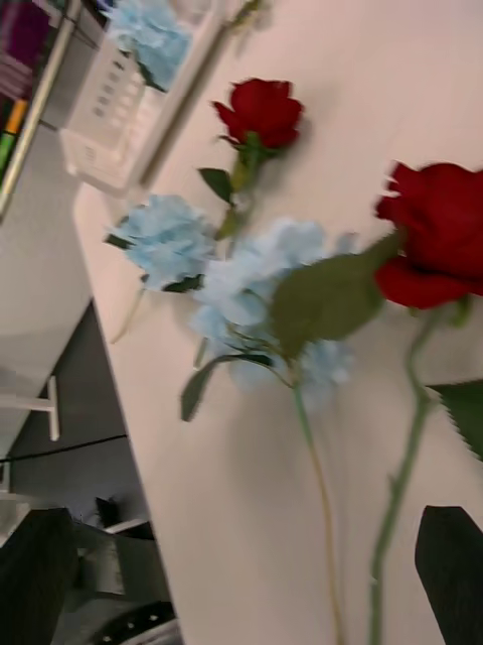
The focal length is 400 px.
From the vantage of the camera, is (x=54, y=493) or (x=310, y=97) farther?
(x=54, y=493)

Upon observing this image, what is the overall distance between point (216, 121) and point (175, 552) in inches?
21.65

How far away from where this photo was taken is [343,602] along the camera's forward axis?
260mm

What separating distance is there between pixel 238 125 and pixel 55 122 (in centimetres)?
214.8

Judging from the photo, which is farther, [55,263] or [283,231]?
[55,263]

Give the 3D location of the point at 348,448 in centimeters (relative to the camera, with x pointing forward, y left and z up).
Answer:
(28.5, -8.1, -9.0)

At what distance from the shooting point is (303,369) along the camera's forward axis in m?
0.319

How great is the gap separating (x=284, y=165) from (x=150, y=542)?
63.6 cm

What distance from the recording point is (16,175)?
5.901 feet

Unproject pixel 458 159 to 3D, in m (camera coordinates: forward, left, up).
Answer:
(0.276, -0.156, 0.116)

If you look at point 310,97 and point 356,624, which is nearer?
point 356,624

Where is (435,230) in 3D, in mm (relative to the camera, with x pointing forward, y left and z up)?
(213, -108, 51)

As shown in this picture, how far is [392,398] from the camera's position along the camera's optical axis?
0.884 feet

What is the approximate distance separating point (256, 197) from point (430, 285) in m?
0.272

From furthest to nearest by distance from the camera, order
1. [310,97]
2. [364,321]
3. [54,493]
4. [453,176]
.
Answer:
[54,493]
[310,97]
[364,321]
[453,176]

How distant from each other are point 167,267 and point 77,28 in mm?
2166

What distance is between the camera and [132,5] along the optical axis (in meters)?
0.605

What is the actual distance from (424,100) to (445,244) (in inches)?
6.64

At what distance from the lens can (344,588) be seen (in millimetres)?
262

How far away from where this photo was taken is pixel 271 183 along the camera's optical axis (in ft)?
1.415

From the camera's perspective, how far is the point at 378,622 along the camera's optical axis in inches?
9.46

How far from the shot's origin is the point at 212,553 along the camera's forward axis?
36.1cm

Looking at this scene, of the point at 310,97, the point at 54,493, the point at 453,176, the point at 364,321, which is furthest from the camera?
the point at 54,493
